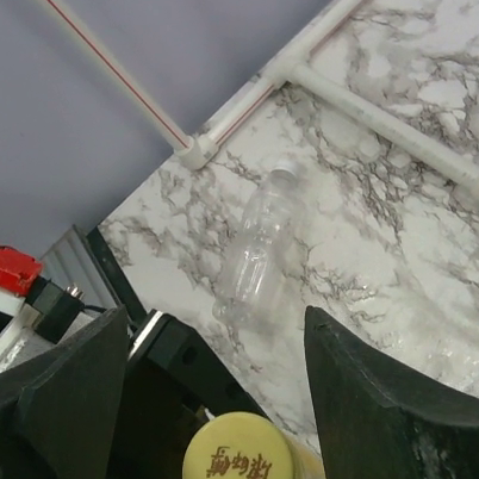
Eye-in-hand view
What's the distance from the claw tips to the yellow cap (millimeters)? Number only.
48
